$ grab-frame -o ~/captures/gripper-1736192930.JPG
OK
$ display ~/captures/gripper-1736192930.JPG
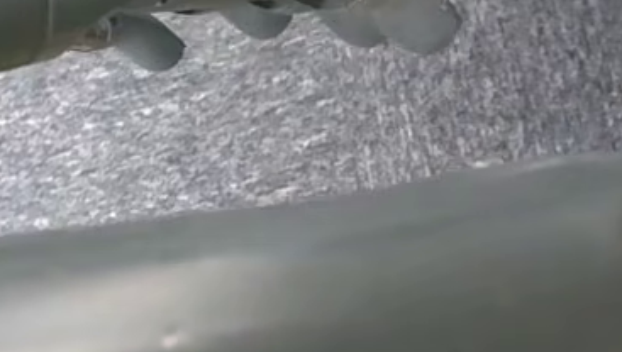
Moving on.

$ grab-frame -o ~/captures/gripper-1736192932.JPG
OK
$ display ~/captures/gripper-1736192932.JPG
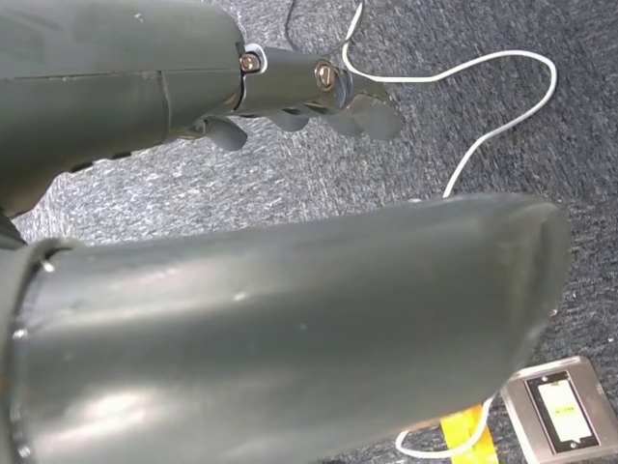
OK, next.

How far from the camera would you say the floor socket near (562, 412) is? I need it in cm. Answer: Depth: 46.8 cm.
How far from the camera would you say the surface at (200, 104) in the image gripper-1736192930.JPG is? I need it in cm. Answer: 62.8 cm from the camera.
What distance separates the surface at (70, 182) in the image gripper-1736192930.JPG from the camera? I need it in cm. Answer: About 65.6 cm from the camera.
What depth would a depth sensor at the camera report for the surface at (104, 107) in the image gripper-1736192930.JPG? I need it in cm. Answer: Approximately 65.9 cm.
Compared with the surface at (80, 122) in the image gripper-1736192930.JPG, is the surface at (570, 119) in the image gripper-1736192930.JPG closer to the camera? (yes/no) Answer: yes
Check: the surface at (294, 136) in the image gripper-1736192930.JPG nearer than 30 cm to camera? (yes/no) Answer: no
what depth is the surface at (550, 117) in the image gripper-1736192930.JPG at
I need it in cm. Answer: 53.4 cm, roughly.
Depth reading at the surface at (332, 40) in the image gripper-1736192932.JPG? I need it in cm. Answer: Roughly 61.8 cm.
